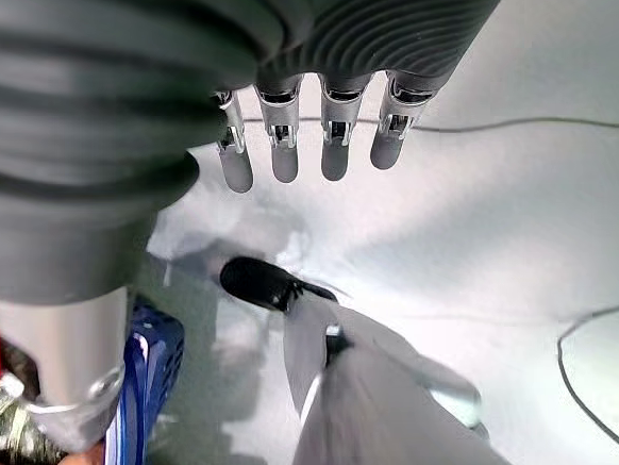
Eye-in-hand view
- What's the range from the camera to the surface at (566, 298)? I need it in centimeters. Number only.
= 59.9
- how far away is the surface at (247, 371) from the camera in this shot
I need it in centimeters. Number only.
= 54.7
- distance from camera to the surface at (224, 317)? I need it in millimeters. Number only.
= 551
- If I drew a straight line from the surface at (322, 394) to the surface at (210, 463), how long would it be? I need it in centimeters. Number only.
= 43.6
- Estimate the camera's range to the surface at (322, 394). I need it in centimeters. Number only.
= 23.2
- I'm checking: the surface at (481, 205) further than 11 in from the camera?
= yes
